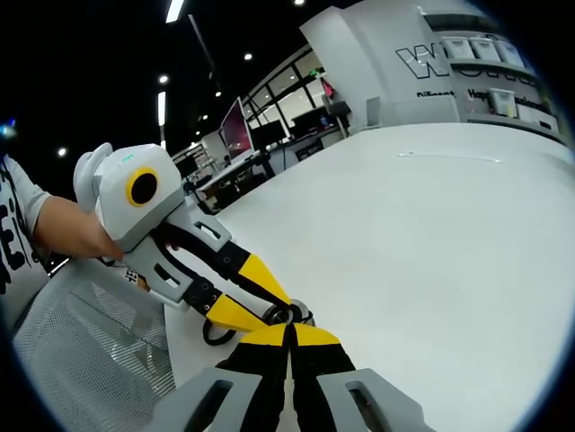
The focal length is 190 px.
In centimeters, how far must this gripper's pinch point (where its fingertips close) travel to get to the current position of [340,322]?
3.8

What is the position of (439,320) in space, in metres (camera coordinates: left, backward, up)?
(-0.105, -0.090, -0.063)

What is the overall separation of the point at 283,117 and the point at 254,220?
13.210 feet

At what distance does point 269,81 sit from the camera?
312.6 cm

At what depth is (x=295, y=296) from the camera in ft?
0.577

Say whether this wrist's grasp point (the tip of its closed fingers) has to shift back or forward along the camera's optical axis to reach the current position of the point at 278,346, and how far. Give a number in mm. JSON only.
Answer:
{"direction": "back", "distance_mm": 48}

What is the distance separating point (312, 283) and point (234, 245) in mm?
85

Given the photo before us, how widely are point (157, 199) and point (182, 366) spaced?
0.170 metres

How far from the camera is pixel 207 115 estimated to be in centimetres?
355.2

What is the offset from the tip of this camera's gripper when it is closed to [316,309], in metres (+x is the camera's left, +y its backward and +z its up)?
(-0.019, -0.028, -0.007)

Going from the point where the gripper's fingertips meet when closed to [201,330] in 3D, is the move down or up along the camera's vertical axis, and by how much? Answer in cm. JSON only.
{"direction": "down", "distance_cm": 5.3}

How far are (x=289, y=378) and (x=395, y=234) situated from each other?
6.84 inches

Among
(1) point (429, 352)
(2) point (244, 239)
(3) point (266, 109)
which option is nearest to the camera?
(1) point (429, 352)

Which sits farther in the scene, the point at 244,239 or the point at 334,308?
the point at 244,239

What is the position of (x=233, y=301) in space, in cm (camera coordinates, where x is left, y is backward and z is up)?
(4.1, -12.6, -5.2)

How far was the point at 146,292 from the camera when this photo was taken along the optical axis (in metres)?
0.265

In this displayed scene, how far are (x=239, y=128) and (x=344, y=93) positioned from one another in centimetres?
200.1

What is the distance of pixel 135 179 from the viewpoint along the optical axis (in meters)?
0.079

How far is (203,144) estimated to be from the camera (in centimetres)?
423.2

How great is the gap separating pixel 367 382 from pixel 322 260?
160mm

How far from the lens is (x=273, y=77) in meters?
2.980

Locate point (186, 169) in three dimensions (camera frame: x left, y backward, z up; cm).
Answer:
(178.5, -282.5, 104.3)

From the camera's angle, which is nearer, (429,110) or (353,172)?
(353,172)

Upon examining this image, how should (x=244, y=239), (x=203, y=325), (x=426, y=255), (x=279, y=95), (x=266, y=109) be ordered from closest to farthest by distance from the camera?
(x=426, y=255) → (x=203, y=325) → (x=244, y=239) → (x=279, y=95) → (x=266, y=109)

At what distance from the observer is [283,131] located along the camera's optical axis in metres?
2.459

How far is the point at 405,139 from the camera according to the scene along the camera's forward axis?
500mm

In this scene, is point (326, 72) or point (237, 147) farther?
point (326, 72)
